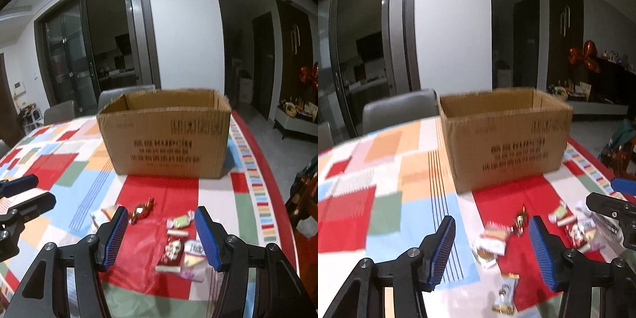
Operator: The desk @ <353, 209> and the gold-wrapped sweet @ <520, 222>: which of them is farther from the lens?
Robot: the desk
Operator: For this image, determine the depth of pixel <506, 300>. Say it as you would aloud.
Robot: sixteen centimetres
Operator: I'd like to know the distance between the desk @ <353, 209> and the small foil-ended snack @ <505, 295>. Say it as you would aloud.
Robot: thirty-five centimetres
